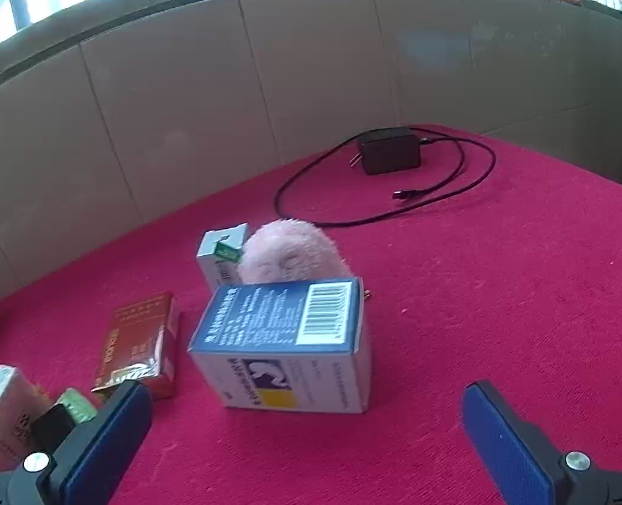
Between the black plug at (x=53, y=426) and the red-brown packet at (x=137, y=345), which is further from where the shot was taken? The red-brown packet.
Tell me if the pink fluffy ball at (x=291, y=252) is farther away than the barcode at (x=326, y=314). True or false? True.
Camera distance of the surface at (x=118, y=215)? 42.5 cm.
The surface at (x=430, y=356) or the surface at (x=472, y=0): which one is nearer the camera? The surface at (x=430, y=356).
